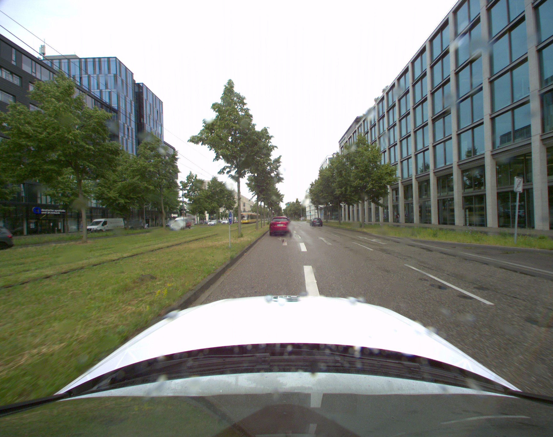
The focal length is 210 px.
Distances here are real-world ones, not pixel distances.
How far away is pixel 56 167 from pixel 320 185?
29.8 metres

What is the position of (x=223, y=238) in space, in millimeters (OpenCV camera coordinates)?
(-4309, 1555, 15557)

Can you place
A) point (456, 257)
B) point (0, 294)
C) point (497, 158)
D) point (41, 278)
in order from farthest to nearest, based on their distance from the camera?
1. point (497, 158)
2. point (456, 257)
3. point (41, 278)
4. point (0, 294)

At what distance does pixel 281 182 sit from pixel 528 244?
796 inches

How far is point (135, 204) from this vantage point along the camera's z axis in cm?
3296

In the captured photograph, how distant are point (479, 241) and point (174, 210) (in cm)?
4665

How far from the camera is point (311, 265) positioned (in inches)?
261

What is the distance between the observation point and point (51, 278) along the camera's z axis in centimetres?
551

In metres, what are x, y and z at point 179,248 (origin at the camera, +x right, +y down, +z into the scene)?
(-5.41, 1.64, 11.05)

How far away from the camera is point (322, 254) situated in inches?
339

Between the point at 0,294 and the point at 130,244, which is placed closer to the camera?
the point at 0,294

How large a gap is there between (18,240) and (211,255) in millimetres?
14324

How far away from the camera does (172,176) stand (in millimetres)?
24216

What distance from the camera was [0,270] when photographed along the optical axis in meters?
6.68

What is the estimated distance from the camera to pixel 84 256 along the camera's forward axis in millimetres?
8835

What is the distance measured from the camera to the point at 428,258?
7.32 meters

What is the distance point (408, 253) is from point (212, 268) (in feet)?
24.6

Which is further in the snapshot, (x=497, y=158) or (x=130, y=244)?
(x=497, y=158)

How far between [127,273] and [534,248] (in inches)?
592

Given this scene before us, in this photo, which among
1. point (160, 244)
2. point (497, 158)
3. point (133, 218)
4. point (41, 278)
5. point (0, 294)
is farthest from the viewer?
point (133, 218)

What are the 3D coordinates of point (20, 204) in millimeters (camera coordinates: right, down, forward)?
(-39028, -1934, 31040)

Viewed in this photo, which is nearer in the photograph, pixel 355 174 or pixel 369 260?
pixel 369 260

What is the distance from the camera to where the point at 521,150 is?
58.7 feet
